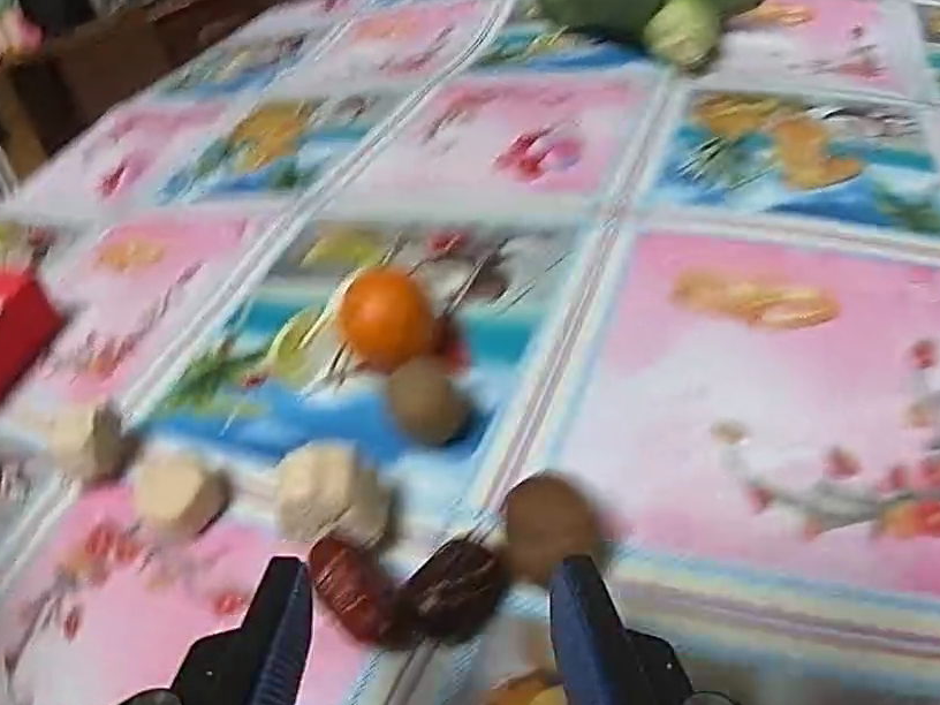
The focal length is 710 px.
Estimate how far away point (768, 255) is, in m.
0.219
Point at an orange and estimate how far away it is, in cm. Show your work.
Location: (386, 318)
Endpoints: (343, 335), (426, 298)
Apparent size = sqrt((426 - 343)^2 + (335 - 298)^2) = 91 px
Actual size ≈ 2.7 cm
Depth = focal length * actual size / apparent size = 710 * 2.7 / 91 = 21.1 cm
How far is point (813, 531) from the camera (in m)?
0.148
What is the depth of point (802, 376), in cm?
18.1
